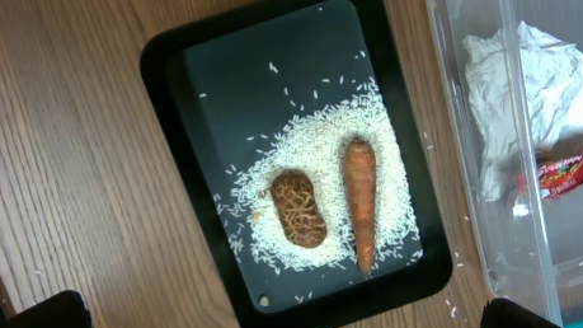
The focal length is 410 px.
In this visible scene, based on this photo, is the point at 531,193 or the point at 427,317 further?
the point at 427,317

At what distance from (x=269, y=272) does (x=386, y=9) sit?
25.0 cm

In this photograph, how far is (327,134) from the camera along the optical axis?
13.97 inches

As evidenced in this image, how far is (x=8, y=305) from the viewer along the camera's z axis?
1.187ft

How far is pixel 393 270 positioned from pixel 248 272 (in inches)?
5.31

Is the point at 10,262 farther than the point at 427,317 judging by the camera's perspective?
No

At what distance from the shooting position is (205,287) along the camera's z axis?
0.375 metres

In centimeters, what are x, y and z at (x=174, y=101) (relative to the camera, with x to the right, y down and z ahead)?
(-9.6, -5.2, 34.0)

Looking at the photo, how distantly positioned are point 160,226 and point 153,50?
15.0 centimetres

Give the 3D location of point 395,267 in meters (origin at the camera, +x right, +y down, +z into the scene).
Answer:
(0.097, 0.097, 0.385)

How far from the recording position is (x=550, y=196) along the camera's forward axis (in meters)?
0.369

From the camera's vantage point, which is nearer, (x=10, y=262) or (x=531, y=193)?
(x=531, y=193)

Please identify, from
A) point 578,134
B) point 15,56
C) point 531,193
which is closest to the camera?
point 531,193

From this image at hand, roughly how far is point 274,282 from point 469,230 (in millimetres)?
188

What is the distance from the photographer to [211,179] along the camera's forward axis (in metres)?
0.355

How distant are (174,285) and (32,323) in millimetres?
313

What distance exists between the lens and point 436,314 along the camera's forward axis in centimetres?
40.1

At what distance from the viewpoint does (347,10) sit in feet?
1.113

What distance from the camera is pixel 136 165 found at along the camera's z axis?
1.147ft

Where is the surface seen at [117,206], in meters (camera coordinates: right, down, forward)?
(-0.151, 0.037, 0.354)

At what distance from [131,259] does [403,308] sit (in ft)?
0.846

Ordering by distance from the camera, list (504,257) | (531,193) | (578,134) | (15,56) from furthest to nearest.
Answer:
(504,257)
(578,134)
(15,56)
(531,193)

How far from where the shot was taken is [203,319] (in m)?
0.380
